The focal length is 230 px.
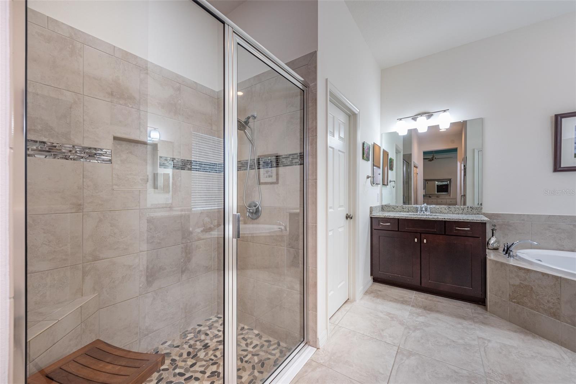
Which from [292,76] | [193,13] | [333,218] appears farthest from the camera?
[333,218]

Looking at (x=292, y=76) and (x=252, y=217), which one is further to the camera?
(x=292, y=76)

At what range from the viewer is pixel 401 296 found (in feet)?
8.68

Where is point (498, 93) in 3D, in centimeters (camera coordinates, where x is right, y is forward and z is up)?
(249, 274, 117)

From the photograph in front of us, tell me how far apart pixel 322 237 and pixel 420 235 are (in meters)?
1.55

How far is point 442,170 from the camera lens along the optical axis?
10.1ft

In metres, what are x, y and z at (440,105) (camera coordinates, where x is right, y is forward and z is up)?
(2.03, 3.09, 1.15)

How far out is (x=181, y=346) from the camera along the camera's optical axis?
1253 mm

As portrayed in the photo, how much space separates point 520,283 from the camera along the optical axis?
79.7 inches

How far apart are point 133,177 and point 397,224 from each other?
107 inches

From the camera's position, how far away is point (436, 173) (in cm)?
313

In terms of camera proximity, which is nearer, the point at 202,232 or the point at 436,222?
the point at 202,232

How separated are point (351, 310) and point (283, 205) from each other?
4.88 feet

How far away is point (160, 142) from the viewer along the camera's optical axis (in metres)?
1.34

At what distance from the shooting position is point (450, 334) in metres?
1.92

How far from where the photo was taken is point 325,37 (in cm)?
189

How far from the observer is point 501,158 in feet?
8.87

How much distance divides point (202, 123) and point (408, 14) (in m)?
2.52

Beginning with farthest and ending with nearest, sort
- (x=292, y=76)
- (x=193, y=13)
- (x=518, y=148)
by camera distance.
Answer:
1. (x=518, y=148)
2. (x=292, y=76)
3. (x=193, y=13)

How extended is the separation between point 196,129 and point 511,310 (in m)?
3.00

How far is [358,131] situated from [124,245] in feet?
7.64

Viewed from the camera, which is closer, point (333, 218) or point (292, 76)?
point (292, 76)

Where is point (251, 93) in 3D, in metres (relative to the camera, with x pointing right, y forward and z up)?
(-0.22, 1.37, 0.58)
